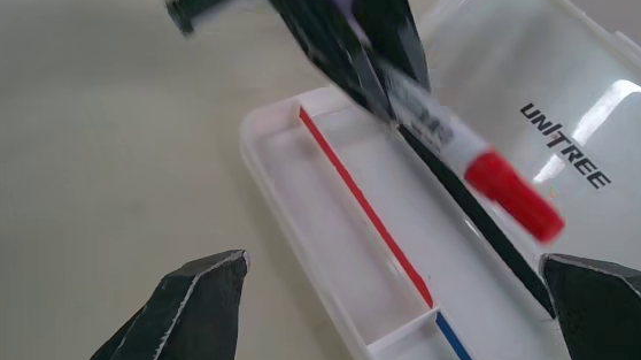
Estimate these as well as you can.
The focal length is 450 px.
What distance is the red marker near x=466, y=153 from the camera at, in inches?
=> 5.6in.
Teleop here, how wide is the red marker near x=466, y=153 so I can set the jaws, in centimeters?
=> 1.3cm.
